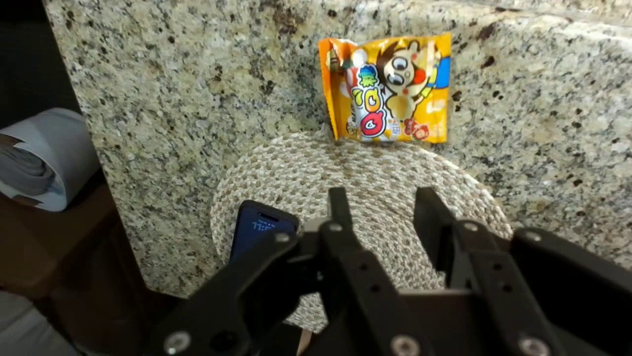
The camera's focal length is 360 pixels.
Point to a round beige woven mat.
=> (291, 168)
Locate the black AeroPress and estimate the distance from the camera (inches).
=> This photo doesn't show any black AeroPress.
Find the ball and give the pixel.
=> This photo doesn't show any ball.
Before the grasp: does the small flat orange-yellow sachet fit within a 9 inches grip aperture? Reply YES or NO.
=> YES
